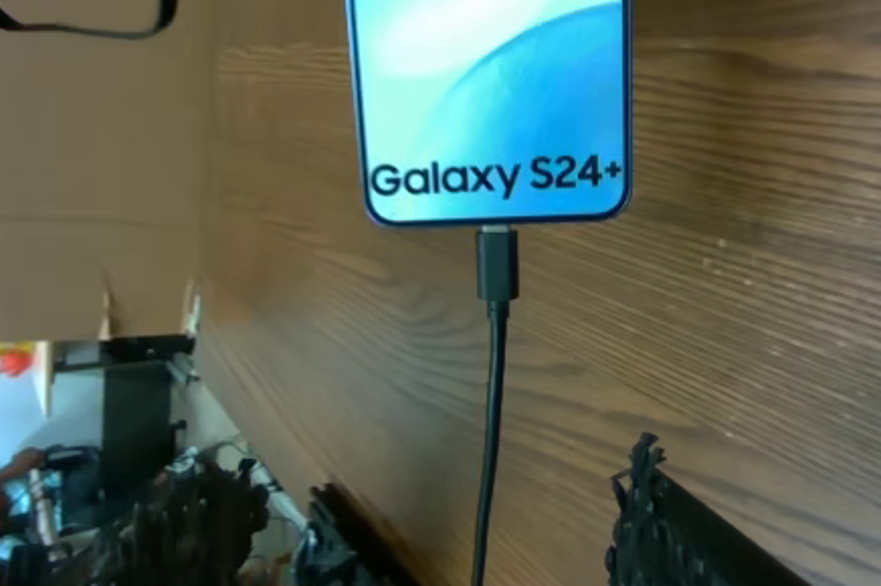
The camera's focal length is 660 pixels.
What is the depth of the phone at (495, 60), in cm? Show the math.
Actual size: about 7.3 cm
Endpoints: (353, 62), (630, 59)
Size in pixels = sqrt((630 - 353)^2 + (62 - 59)^2) = 277 px
Distance = focal length * actual size / size in pixels = 660 * 7.3 / 277 = 17.4 cm
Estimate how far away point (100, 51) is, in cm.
72.6
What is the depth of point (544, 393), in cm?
36.2
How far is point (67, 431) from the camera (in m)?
3.42
